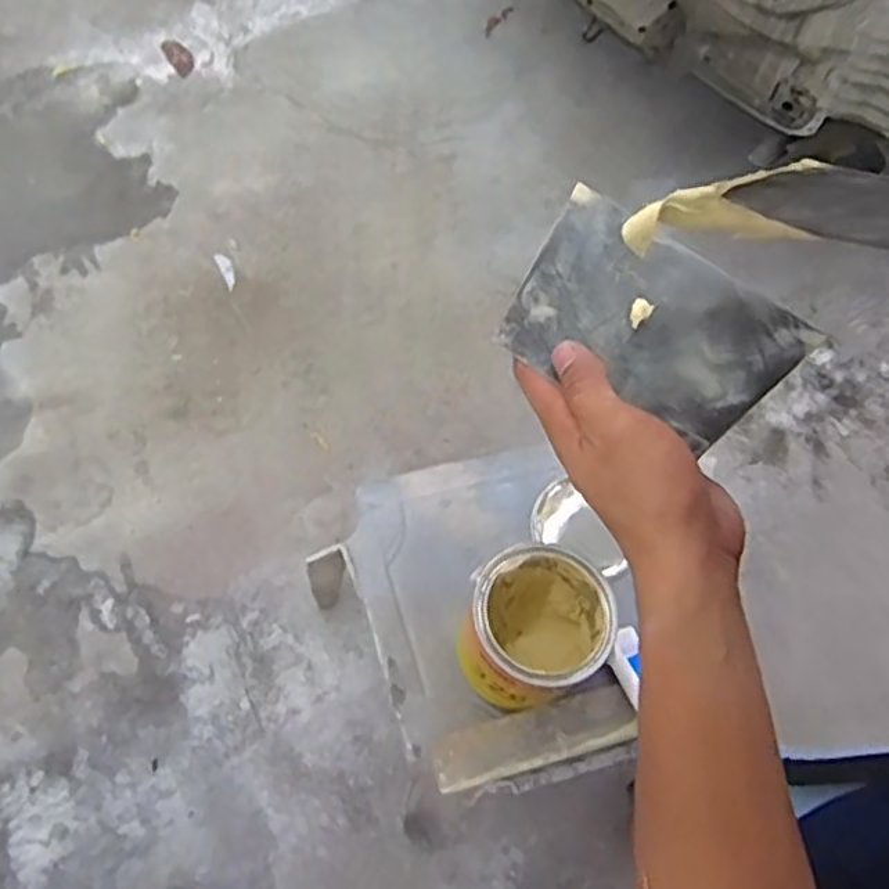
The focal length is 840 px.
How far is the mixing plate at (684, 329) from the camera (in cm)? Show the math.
Endpoints: (537, 255), (765, 396)
Actual span ≈ 13.3 cm
Apparent span = √((765 - 537)² + (396 - 255)²) = 268 px
Depth = focal length × actual span / apparent span = 840 × 13.3 / 268 = 41.7 cm
